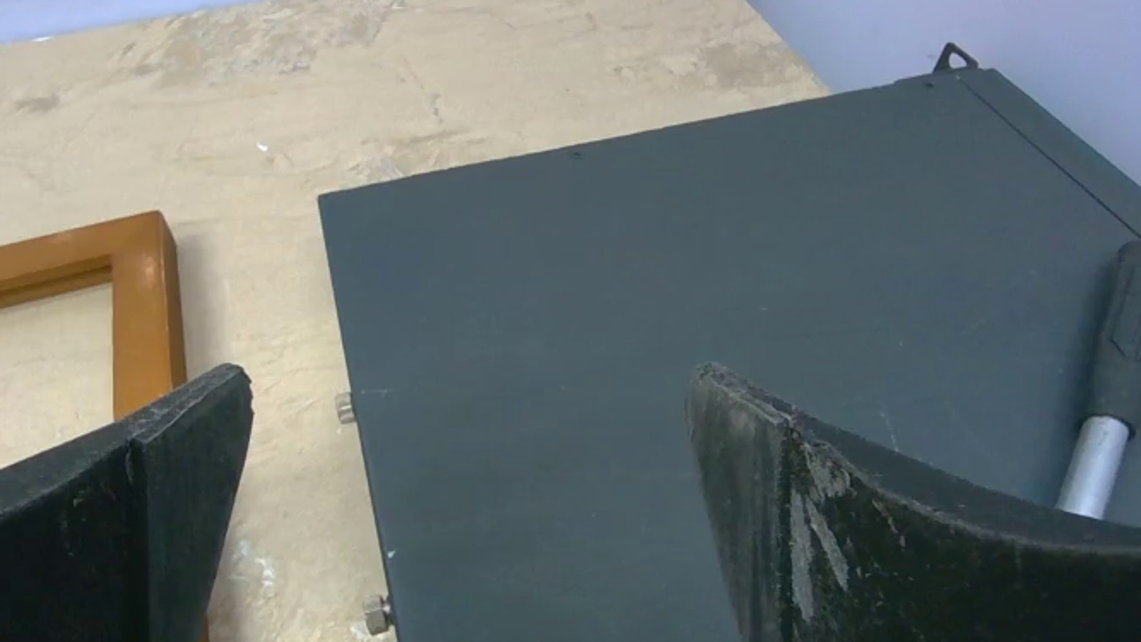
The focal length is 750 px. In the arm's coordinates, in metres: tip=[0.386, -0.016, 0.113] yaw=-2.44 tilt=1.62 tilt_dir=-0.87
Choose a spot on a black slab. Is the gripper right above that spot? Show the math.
Black slab: pixel (464, 428)
Where the gripper would land: (483, 519)
Offset right in the picture: about -0.006 m
Offset up in the picture: about 0.027 m
Picture right, in the arm's axes = (cos(yaw), sin(yaw)) = (cos(-2.44), sin(-2.44)) = (-0.764, -0.645)
Picture up, in the arm's axes = (-sin(yaw), cos(yaw)) = (0.645, -0.764)
Move = offset right * picture right + offset up * picture up = -0.006 * (-0.764, -0.645) + 0.027 * (0.645, -0.764) = (0.022, -0.017) m
New position = tip + move = (0.386, -0.016) + (0.022, -0.017) = (0.408, -0.033) m
Distance to move = sqrt(0.022^2 + (-0.017)^2) = 0.028 m
Lined up (within 0.02 m)? 0.028 >= 0.02, so no
